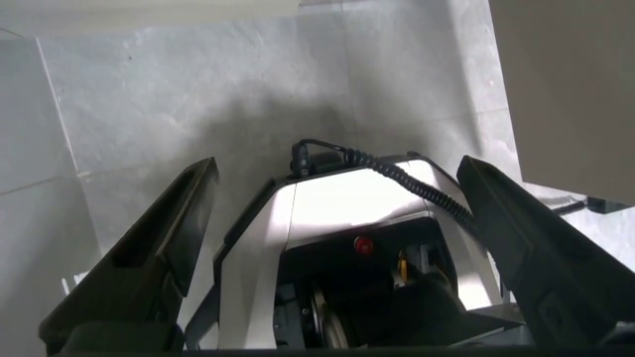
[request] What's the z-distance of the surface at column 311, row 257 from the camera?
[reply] About 19.6 inches
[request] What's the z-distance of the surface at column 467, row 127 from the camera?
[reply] About 30.7 inches
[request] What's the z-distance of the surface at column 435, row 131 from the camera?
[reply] About 30.1 inches
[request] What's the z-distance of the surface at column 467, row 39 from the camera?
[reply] About 28.9 inches
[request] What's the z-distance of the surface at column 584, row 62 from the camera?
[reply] About 19.4 inches
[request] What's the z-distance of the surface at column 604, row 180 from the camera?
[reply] About 20.8 inches
